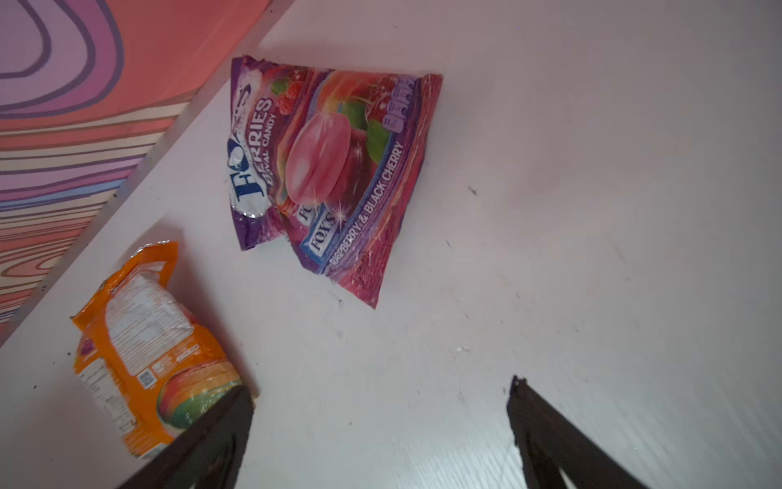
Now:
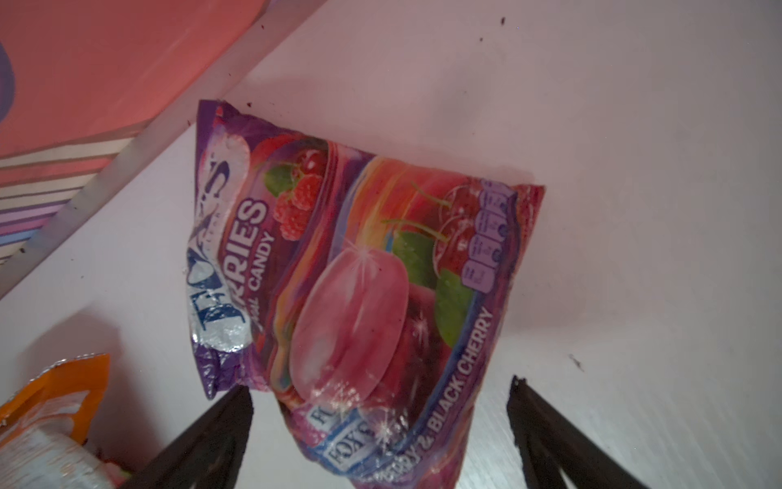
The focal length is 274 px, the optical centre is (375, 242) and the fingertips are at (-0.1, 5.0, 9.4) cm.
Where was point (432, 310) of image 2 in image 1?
[364, 142]
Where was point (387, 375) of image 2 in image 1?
[339, 180]
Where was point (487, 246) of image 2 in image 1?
[398, 106]
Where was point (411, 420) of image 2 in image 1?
[354, 205]
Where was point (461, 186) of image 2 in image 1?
[385, 77]
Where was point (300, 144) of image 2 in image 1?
[291, 68]
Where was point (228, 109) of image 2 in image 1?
[249, 58]
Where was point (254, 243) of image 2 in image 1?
[265, 120]
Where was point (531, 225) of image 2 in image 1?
[432, 97]
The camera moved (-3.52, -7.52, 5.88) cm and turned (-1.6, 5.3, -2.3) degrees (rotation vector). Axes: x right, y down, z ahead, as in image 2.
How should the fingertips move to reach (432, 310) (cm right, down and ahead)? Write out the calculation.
Match in image 1: (364, 142)
Lens distortion: small, but non-square pixels can throw off triangulation
Depth by eye ~ 8.6 cm
Right of the camera = (x - centre x) * depth / focal length = (432 - 375) * 8.6 / 274 = 1.8 cm
Down from the camera = (y - centre y) * depth / focal length = (310 - 242) * 8.6 / 274 = 2.1 cm
From the fingertips = (right, down, depth) - fingertips = (1.8, 2.1, 8.6) - (-0.1, 5.0, 9.4) = (1.9, -2.9, -0.8) cm
Between the fingers? no
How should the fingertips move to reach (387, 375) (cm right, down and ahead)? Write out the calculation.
Match in image 1: (339, 180)
Lens distortion: small
With the camera's turn undone = (339, 180) rotated by (1.6, -5.3, 2.3) degrees = (315, 169)
Parallax in y = 169 - 375 = -206 px
Pixels from centre = 169 - 242 = -73 px
Depth = (focal length * move down - pixels from centre * move ahead) / parallax = (274 * (-7.52) - (-73) * 5.88) / (-206) = (-2060.48 - (-429.24)) / (-206) = -1631.24 / (-206) = 7.9 cm
Right of the camera ~ 0.4 cm
Down from the camera ~ 3.6 cm
From the fingertips = (right, down, depth) - fingertips = (0.4, 3.6, 7.9) - (-0.1, 5.0, 9.4) = (0.5, -1.4, -1.5) cm
Between the fingers? no
